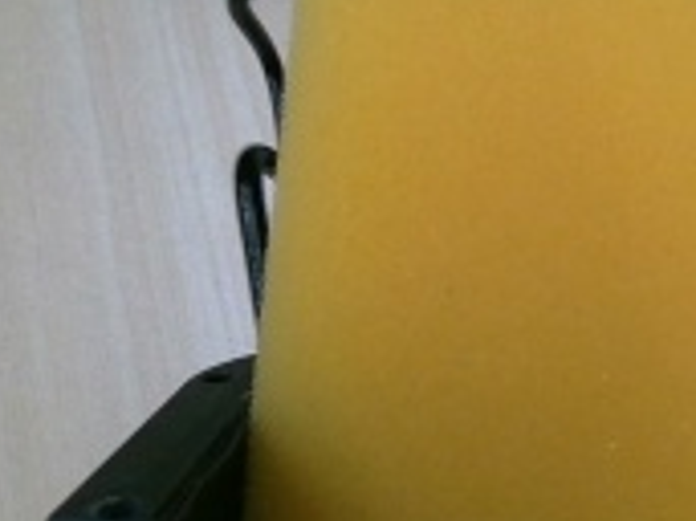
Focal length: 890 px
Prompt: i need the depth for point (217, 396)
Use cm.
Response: 8.6 centimeters

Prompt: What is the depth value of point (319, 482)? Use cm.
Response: 7.5 centimeters

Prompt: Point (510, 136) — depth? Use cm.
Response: 7.6 centimeters

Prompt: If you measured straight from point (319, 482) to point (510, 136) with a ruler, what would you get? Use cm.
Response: 3.3 centimeters

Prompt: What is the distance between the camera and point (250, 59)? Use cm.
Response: 19.2 centimeters

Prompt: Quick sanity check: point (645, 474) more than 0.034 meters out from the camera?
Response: yes

